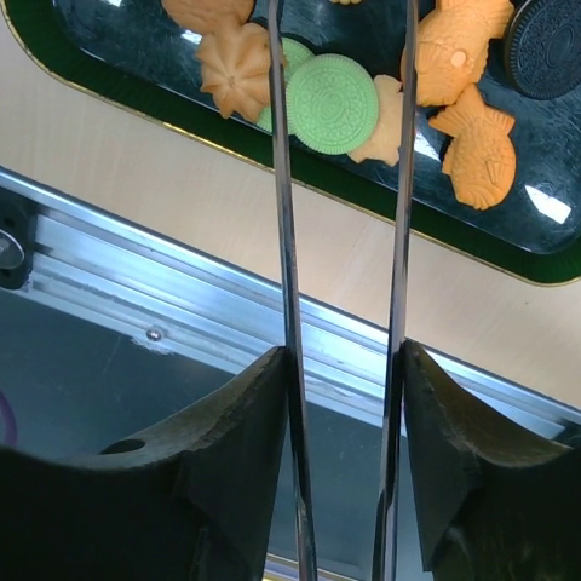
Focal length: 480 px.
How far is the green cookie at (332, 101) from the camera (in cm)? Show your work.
Physical span ~ 4.4 cm
Endpoints: (332, 53), (332, 154)
Apparent span = 154 - 53 = 101 px
Distance from the camera = focal length * physical span / apparent span = 480 * 4.4 / 101 = 20.9 cm
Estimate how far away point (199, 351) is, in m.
0.35
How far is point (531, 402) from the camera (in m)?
0.37
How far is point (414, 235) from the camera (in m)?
0.28
